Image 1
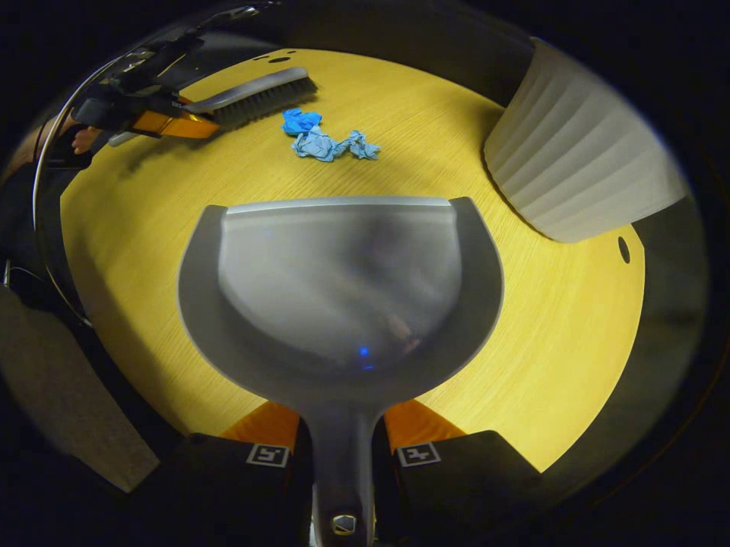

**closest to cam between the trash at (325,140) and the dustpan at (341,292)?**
dustpan

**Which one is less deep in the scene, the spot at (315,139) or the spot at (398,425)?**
spot at (398,425)

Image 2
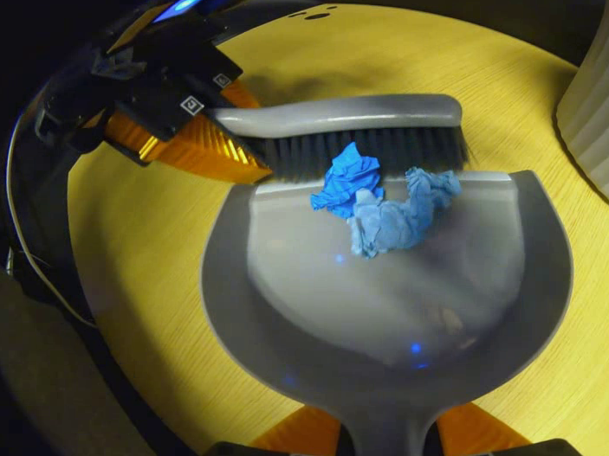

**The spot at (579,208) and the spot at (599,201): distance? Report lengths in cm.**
2.8

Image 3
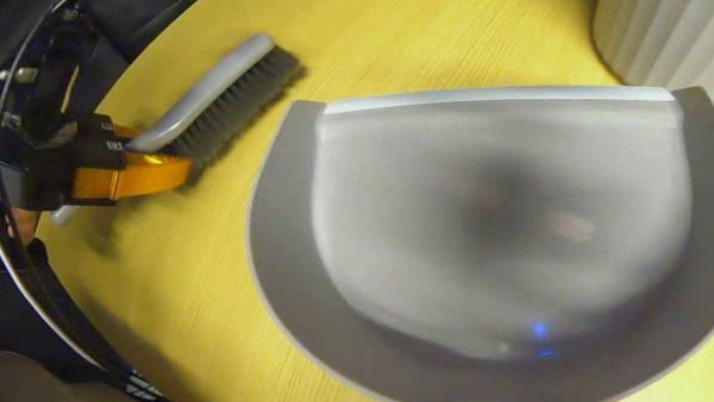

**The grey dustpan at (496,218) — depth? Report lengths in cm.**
15.2

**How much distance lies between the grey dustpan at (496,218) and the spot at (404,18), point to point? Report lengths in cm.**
30.4

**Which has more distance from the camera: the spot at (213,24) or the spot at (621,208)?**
spot at (213,24)

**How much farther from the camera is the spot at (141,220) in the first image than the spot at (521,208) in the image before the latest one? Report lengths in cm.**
6.3

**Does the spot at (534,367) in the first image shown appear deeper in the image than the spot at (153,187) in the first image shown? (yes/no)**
No

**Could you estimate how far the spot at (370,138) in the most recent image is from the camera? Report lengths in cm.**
18.6

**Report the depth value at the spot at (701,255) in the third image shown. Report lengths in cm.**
9.8

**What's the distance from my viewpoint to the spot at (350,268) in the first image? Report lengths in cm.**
16.5

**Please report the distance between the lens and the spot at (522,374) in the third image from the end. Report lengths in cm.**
17.7

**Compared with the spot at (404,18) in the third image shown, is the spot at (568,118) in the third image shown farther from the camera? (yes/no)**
No

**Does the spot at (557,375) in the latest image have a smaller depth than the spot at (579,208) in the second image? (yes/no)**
Yes

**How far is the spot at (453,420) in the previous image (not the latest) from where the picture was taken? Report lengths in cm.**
7.2

